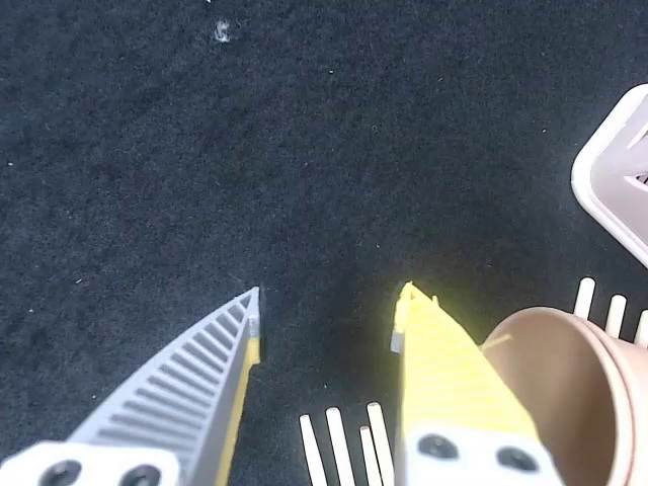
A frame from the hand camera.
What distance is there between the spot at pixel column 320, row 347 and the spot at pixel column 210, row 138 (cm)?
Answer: 9.6
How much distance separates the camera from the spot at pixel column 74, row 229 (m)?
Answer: 0.178
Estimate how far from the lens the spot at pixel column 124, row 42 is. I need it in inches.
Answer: 7.3
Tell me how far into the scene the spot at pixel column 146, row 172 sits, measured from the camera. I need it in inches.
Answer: 7.2
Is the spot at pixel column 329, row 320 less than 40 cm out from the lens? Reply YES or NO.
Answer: YES
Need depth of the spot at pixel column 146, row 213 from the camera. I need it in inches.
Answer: 7.1
